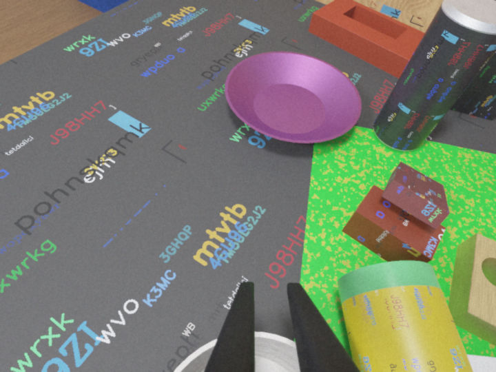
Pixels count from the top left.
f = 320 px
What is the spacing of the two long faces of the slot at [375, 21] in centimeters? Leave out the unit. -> 3.9
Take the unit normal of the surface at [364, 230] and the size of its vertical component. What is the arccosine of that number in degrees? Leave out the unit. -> 90
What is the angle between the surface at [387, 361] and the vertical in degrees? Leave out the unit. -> 43
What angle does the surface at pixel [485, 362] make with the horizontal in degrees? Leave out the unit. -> 0
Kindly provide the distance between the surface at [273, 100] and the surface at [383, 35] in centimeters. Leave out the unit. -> 18.9
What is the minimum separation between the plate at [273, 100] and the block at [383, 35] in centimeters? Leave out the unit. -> 8.3
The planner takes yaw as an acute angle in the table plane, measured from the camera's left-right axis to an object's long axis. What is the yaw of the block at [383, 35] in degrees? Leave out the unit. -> 41
